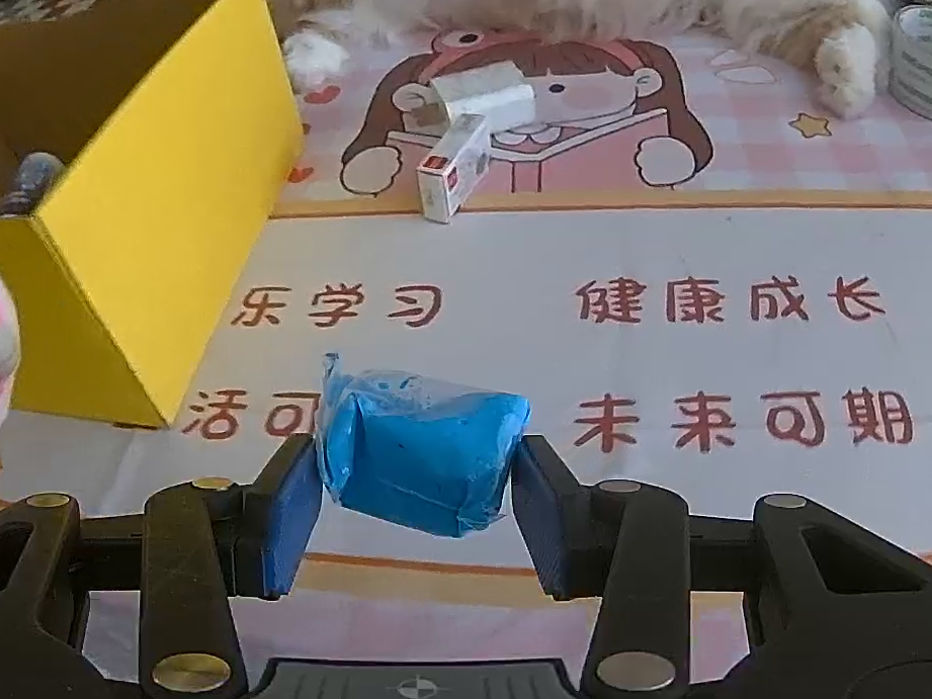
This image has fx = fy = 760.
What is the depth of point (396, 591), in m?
0.240
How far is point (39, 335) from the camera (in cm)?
27.5
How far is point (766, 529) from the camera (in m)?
0.078
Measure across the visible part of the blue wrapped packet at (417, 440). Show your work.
True span ≈ 2.9 cm
Opposite edges: (400, 525), (431, 377)
Span in the image = sqrt((431 - 400)^2 + (525 - 377)^2) = 151 px
